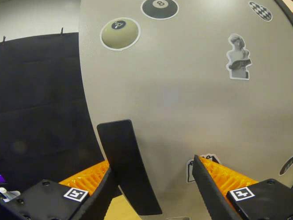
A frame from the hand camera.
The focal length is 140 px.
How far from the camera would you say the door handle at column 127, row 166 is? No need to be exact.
12 centimeters.
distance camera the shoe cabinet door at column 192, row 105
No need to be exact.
15 centimeters.
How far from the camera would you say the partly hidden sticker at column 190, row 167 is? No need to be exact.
15 centimeters.
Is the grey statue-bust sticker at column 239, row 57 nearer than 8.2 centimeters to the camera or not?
Nope.
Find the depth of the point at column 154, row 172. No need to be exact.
15 centimeters.
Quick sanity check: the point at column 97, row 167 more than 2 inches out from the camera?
Yep.
